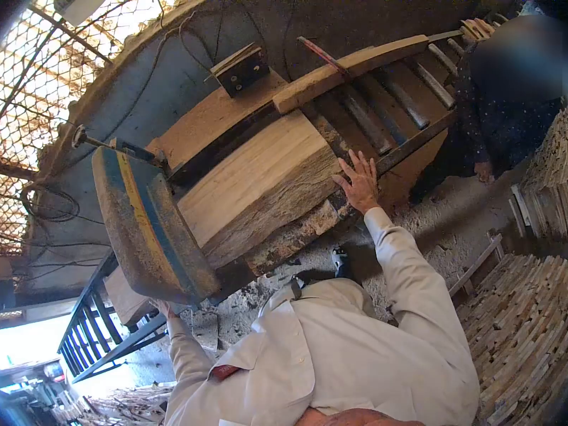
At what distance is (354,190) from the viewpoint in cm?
56.3

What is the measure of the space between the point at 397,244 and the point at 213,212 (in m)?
0.518

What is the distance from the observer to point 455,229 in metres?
1.360

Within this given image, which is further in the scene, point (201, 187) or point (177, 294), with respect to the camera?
point (201, 187)

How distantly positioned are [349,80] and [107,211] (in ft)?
2.816

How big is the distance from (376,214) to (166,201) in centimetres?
55.9

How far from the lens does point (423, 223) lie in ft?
4.579

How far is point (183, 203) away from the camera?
2.177 ft

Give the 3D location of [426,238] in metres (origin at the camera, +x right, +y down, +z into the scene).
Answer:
(1.093, 0.180, 1.408)

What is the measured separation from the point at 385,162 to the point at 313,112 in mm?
287

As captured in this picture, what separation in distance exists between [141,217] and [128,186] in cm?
10.5

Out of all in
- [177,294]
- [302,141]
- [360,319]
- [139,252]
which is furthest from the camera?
[302,141]

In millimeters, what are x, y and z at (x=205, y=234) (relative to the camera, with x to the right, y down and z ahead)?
(-242, 65, 635)

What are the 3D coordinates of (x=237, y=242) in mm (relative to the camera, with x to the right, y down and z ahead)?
(-137, 86, 633)

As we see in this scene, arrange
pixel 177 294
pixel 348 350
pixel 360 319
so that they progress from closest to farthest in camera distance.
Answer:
pixel 348 350, pixel 360 319, pixel 177 294

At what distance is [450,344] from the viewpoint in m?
0.191

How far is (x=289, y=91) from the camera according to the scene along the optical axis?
22.58 inches

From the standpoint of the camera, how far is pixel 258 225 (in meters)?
0.624

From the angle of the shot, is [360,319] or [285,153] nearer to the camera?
[360,319]

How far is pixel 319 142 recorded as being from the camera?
0.608 metres

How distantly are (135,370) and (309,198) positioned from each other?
327.8 cm

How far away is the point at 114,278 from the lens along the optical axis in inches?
27.82

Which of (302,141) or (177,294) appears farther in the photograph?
(302,141)
